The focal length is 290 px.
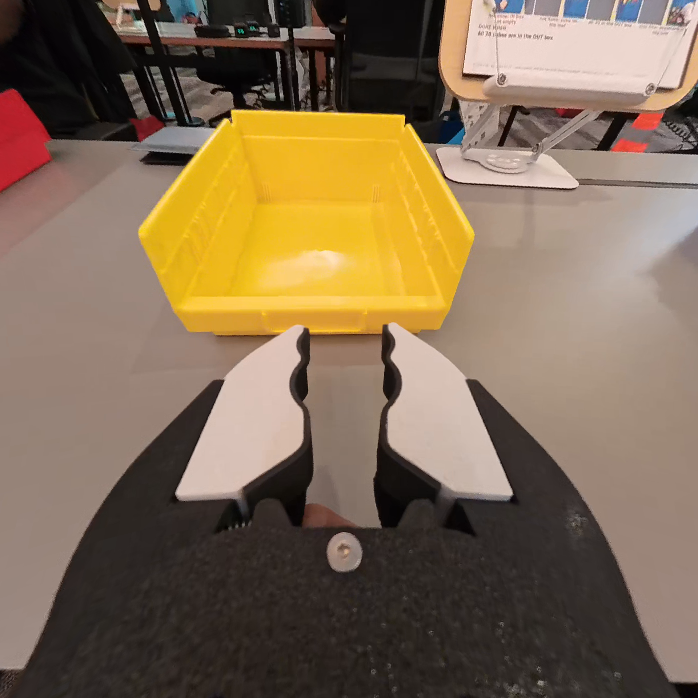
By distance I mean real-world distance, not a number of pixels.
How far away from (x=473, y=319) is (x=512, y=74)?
1.099 feet

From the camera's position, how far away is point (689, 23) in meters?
0.362

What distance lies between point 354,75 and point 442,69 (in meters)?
1.369

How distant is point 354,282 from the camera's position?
1.026 feet

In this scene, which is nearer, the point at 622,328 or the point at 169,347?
the point at 169,347

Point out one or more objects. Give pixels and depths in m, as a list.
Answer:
- yellow box (306,241): 0.359 m

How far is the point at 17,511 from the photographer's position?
172 millimetres

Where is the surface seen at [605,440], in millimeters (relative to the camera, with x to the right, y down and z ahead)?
(185, 66, 212)

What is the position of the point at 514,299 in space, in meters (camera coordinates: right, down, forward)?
(0.173, -0.052, 0.307)

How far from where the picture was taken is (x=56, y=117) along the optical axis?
2.702ft

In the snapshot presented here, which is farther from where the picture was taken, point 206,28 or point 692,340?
point 206,28

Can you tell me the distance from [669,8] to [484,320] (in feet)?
1.546

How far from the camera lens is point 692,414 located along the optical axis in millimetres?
227

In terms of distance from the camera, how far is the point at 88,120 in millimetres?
889

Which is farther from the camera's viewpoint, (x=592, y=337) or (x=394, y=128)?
(x=394, y=128)

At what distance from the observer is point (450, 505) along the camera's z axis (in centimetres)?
6.2

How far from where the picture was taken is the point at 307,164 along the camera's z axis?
384mm

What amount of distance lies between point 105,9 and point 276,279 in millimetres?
2873
